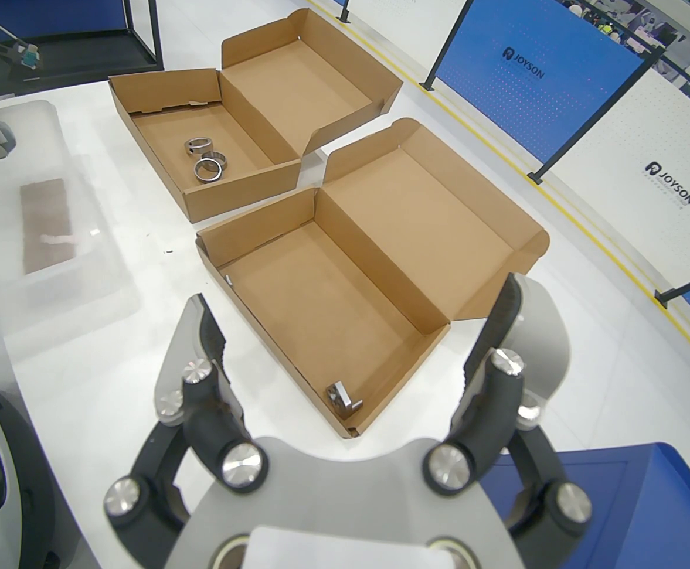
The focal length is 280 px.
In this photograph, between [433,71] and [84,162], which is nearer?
[84,162]

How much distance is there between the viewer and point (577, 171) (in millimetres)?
2196

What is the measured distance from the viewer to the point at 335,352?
0.412 meters

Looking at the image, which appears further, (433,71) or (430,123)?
(433,71)

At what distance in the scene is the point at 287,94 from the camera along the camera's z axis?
1.803 feet

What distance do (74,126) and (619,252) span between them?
322.8 cm

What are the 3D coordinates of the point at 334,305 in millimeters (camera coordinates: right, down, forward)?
(-10, 32, 449)

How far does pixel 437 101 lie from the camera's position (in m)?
2.696

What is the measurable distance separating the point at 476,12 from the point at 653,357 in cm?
297.9

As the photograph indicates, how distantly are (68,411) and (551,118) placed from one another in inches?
122.98

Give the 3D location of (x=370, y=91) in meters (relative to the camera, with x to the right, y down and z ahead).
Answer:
(0.056, -0.391, 0.547)

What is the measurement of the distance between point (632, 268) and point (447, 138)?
180.2cm

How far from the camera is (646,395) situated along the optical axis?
4.896ft

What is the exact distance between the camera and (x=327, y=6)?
316.1 cm

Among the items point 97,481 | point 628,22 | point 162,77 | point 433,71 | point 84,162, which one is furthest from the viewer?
point 433,71

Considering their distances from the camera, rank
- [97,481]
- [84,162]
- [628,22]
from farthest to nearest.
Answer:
[628,22]
[84,162]
[97,481]

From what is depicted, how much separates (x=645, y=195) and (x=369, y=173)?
2.646m

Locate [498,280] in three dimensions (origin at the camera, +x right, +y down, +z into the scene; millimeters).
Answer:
(249, -7, 444)

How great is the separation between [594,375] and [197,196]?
1.969m

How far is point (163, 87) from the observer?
0.516m

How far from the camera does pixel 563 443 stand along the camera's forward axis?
1210 millimetres

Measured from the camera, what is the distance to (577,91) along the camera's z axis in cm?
196.0

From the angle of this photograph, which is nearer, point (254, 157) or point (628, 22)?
point (254, 157)
